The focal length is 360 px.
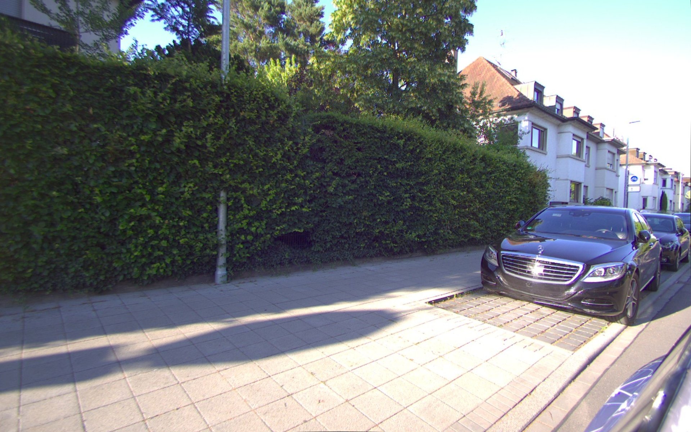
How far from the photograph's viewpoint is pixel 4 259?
3971 mm

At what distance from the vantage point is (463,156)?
9.40 meters

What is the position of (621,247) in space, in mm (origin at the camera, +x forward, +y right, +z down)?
(4647, 3641, 442)

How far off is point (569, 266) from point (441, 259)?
392cm

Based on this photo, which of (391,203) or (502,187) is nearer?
(391,203)

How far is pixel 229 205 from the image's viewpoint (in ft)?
18.3

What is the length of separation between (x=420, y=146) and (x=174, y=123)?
5268mm

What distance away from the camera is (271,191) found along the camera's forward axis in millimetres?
5905

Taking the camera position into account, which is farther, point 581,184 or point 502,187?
point 581,184

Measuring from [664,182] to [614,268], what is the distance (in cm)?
6490

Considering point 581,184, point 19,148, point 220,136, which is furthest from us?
point 581,184

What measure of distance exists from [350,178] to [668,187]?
6528 cm

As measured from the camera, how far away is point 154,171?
4819 mm

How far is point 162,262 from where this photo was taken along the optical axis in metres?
5.03

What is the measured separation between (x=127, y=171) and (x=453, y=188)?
7.21 m

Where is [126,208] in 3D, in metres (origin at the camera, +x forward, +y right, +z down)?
(4.59, -2.75, -0.05)

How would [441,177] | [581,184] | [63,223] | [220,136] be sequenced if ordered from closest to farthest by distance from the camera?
[63,223]
[220,136]
[441,177]
[581,184]

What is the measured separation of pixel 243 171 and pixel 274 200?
2.30ft

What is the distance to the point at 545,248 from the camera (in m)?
4.79

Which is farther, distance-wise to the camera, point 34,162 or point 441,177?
point 441,177

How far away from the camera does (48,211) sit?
4136 millimetres

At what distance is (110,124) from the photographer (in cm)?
440

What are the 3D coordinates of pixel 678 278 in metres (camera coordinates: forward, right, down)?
(7.86, 7.44, 1.42)
